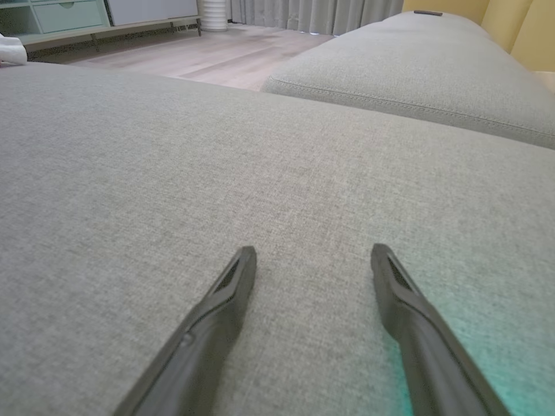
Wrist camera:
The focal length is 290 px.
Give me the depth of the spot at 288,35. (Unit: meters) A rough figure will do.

approx. 3.21 m

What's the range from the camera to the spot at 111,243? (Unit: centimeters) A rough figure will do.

approx. 11 cm

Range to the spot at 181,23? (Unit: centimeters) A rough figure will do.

approx. 298 cm

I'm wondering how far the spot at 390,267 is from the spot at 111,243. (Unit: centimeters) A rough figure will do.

approx. 10 cm

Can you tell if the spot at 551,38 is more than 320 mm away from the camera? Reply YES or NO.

YES

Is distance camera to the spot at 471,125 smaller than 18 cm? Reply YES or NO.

NO

